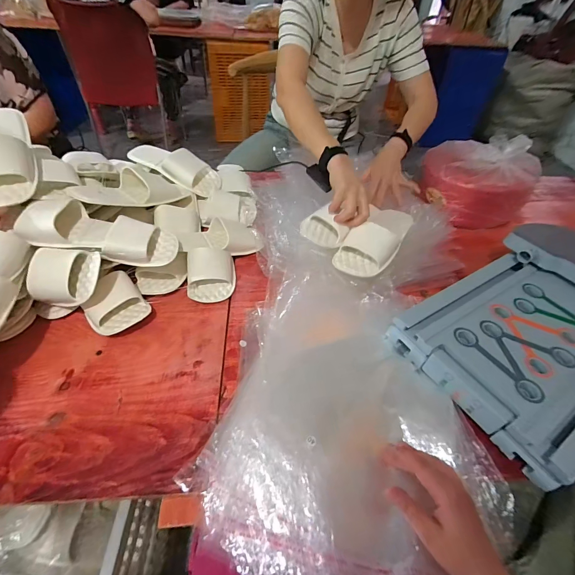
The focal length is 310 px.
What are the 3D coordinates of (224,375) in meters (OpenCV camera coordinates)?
(-0.106, 0.150, 0.526)

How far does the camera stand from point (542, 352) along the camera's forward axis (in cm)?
52.7

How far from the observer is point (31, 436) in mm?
445

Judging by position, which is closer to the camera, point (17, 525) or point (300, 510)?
point (300, 510)

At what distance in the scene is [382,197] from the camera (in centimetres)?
87.6

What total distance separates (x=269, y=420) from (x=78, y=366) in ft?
1.148

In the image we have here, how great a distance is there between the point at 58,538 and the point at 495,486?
0.788 metres

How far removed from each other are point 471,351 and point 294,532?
385 mm

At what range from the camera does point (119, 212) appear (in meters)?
0.714

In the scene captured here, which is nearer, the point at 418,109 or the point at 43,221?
the point at 43,221

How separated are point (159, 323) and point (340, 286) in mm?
350

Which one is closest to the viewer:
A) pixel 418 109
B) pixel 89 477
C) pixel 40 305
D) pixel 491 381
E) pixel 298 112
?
pixel 89 477

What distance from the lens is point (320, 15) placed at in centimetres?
84.5

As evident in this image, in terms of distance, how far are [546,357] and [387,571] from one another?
42.0 centimetres

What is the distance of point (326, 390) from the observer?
0.479 m

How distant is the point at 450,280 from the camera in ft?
2.393

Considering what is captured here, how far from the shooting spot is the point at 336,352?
0.532m

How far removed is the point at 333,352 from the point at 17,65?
4.449ft

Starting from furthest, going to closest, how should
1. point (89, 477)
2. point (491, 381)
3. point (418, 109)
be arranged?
point (418, 109), point (491, 381), point (89, 477)

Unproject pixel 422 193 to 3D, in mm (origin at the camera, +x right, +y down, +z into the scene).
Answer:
(405, -282, 926)

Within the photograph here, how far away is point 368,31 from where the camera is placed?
0.923 m

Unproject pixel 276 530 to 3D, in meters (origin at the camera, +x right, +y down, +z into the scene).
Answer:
(-0.013, 0.277, 0.352)

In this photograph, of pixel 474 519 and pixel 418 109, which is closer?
pixel 474 519
